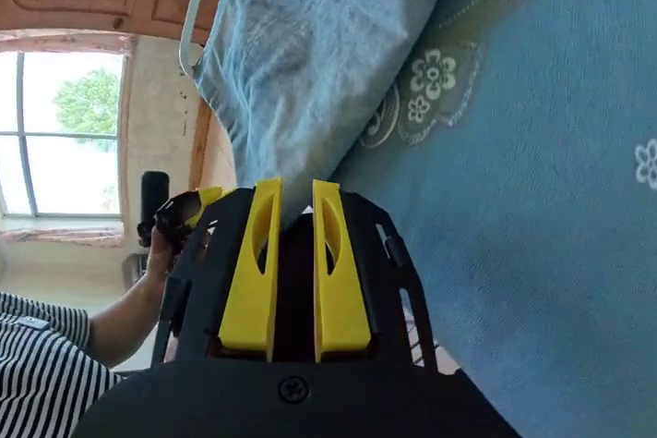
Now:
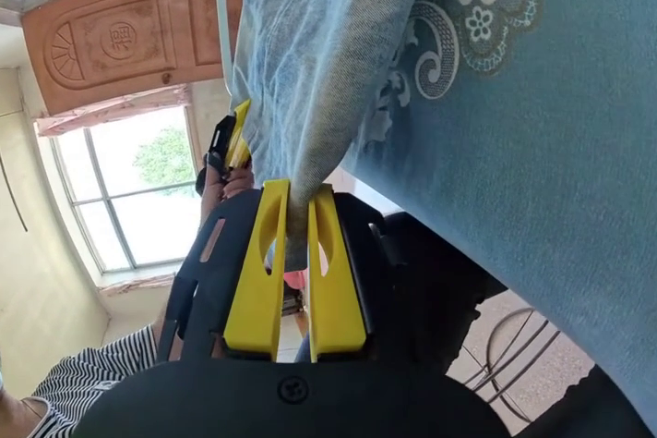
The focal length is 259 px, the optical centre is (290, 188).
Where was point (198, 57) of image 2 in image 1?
[156, 12]
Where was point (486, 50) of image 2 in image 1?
[415, 129]
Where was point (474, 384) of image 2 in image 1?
hidden
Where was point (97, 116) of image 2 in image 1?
[36, 43]
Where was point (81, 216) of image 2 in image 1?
out of view
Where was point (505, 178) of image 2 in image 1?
[399, 216]
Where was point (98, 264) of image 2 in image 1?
[0, 205]
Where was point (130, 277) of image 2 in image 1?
[30, 225]
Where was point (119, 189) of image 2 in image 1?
[35, 127]
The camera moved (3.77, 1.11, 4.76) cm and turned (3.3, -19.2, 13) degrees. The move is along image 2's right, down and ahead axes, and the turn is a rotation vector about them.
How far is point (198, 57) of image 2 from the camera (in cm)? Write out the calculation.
Match in image 1: (156, 12)
Lens distortion: too large to triangulate
Depth by eye: about 197.4 cm
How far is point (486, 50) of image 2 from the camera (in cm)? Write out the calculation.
Match in image 1: (415, 129)
Lens distortion: too large to triangulate
Depth by eye: about 11.2 cm
